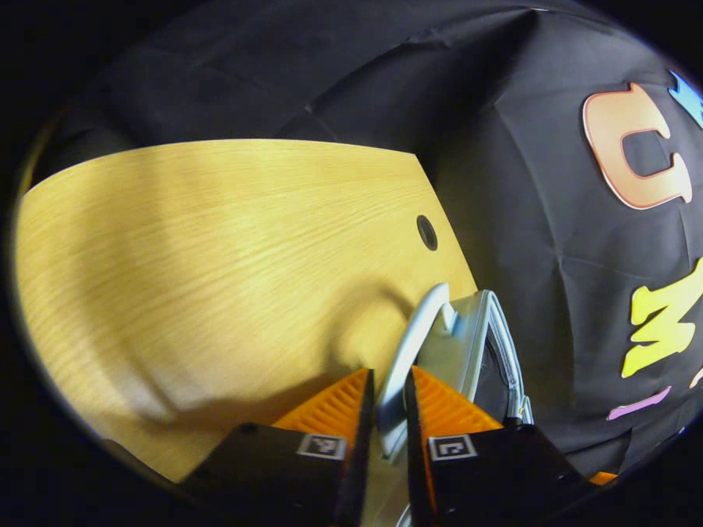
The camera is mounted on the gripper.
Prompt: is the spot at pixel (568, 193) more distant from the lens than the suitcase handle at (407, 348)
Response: Yep.

